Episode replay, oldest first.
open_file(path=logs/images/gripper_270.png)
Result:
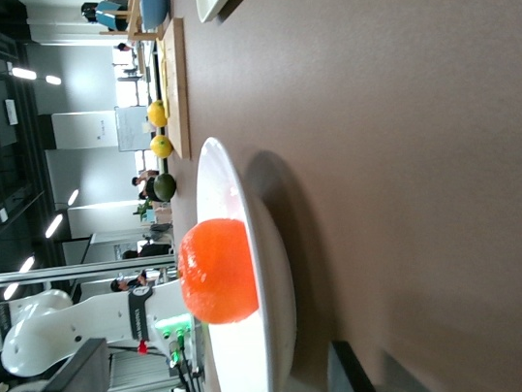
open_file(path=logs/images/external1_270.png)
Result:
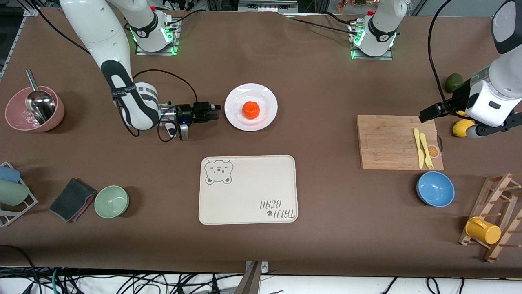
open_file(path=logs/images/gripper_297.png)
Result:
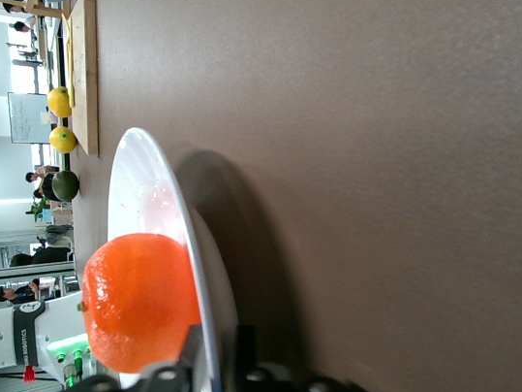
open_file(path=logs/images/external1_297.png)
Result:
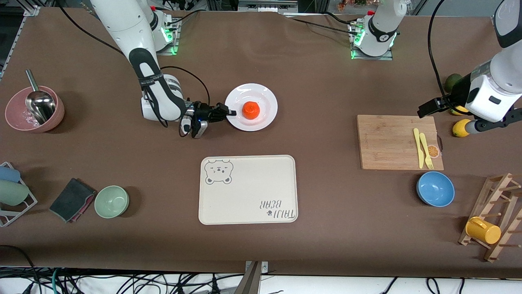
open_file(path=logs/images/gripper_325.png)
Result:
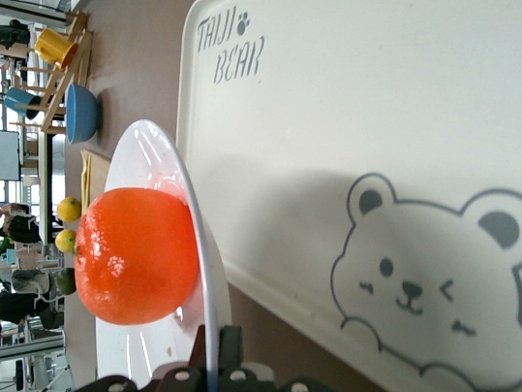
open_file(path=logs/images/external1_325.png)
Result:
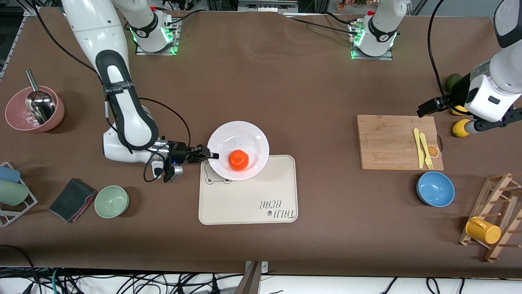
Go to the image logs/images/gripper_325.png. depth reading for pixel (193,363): 5 in
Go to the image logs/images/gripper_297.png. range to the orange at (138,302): 7 in
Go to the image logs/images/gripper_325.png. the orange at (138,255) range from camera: 7 in
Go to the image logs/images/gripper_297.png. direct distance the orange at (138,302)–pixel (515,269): 6 in
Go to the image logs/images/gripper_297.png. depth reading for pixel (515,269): 3 in
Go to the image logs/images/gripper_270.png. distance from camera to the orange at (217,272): 9 in
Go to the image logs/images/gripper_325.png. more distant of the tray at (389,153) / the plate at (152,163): the plate
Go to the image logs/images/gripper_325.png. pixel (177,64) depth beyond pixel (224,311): 12 in
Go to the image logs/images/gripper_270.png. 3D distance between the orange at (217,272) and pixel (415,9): 7 in
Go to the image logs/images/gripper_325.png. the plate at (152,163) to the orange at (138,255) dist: 3 in
